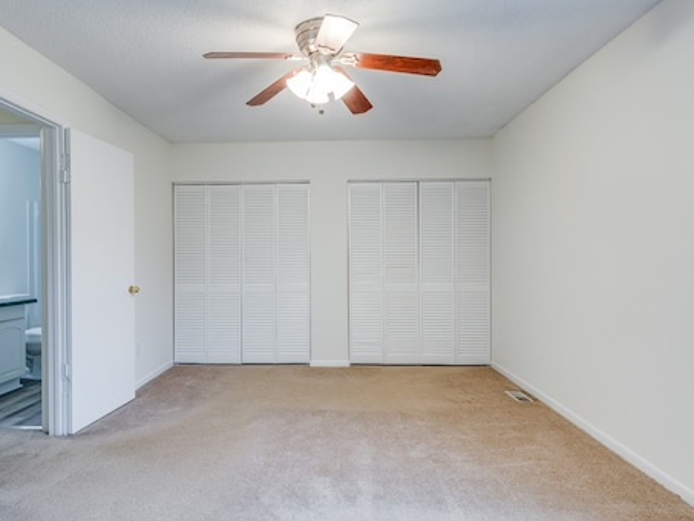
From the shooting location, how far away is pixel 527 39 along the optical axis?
99.8 inches

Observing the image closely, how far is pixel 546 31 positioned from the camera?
2461 millimetres

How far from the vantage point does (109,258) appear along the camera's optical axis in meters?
3.03

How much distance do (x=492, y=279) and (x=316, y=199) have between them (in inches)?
79.3

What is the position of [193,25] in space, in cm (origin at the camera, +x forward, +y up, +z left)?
(217, 123, 81)

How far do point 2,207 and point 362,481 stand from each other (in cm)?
431

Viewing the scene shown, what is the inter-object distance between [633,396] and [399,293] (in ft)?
7.81

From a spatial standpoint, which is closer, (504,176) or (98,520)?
(98,520)

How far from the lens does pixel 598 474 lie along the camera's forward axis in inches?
95.0

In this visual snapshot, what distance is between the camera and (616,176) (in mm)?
2648

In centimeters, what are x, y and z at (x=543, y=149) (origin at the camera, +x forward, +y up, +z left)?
(354, 88, -152)

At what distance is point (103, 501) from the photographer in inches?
77.5

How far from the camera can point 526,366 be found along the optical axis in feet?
12.7

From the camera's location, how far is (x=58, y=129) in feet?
8.62

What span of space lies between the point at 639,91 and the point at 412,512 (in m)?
2.44

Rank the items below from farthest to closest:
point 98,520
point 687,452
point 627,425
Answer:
point 627,425
point 687,452
point 98,520

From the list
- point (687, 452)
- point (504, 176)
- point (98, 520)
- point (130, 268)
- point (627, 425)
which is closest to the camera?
point (98, 520)

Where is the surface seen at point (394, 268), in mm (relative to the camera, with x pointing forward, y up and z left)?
(4638, -86, -479)

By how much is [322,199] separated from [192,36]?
2439 millimetres

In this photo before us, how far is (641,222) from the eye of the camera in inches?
96.6

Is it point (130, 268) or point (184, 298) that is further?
point (184, 298)

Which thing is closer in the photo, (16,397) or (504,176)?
(16,397)

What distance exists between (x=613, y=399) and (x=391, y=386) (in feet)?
5.61
